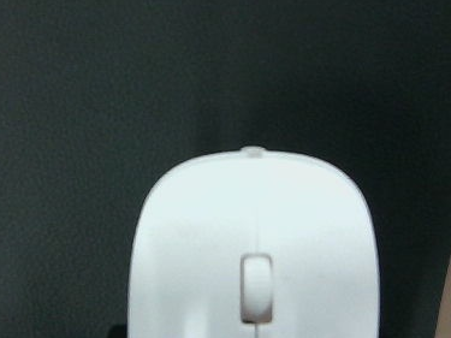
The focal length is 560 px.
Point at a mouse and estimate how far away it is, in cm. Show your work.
Pixel: (255, 274)
Endpoints: (129, 292), (378, 292)
Apparent size = 378 - 129 = 249 px
Actual size ≈ 5.8 cm
Distance from the camera = focal length × actual size / apparent size = 560 × 5.8 / 249 = 13.0 cm
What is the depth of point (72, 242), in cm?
17.6
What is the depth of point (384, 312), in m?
0.184
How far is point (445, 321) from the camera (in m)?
0.186
